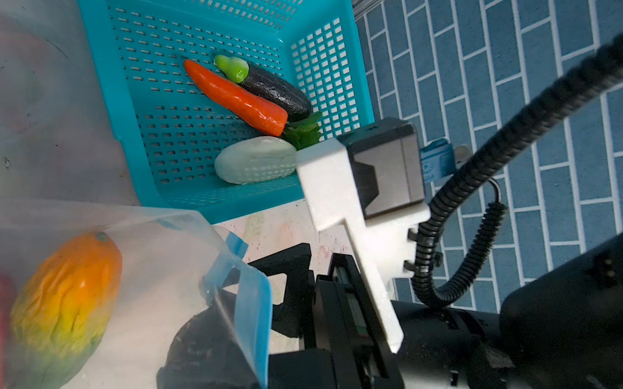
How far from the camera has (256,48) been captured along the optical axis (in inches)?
16.72

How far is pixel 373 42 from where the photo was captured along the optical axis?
0.73 meters

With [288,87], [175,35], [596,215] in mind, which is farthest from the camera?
[596,215]

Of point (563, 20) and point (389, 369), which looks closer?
point (389, 369)

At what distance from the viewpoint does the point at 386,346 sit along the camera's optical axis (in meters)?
0.13

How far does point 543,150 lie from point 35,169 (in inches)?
28.58

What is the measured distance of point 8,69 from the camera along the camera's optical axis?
198 millimetres

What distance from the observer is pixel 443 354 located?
0.462 feet

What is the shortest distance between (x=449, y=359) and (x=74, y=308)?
0.19m

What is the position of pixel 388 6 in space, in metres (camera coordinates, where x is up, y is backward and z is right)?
(0.375, -0.701, 0.155)

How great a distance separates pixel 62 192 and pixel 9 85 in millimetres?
84

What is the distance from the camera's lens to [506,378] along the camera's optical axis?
4.92 inches

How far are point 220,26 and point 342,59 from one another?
0.570 ft

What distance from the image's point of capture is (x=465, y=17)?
0.63m

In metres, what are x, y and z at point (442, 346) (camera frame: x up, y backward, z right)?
(-0.070, -0.144, 0.062)

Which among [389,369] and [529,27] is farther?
[529,27]

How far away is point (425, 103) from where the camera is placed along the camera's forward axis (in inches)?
26.75

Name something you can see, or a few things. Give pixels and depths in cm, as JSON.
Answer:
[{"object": "dark toy eggplant", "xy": [275, 93], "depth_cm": 37.2}, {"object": "orange-to-green toy vegetable", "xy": [66, 312], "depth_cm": 12.6}, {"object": "orange toy carrot", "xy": [236, 97], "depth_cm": 33.1}]
